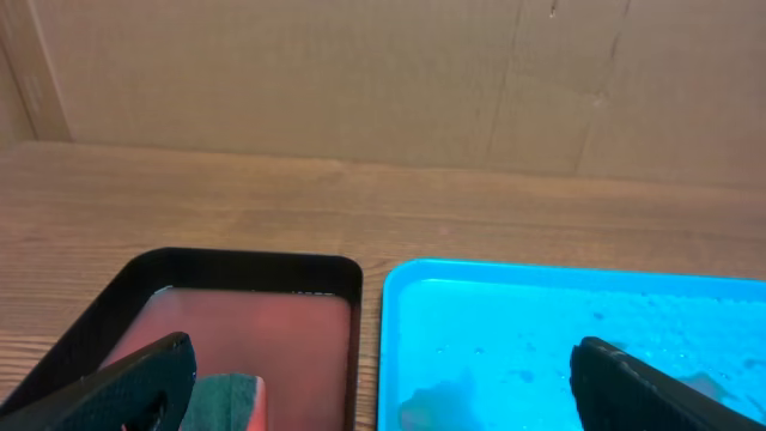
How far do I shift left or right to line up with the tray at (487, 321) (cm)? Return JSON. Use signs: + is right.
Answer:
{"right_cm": 8.9}
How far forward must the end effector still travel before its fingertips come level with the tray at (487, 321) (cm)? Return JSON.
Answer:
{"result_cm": 19.0}
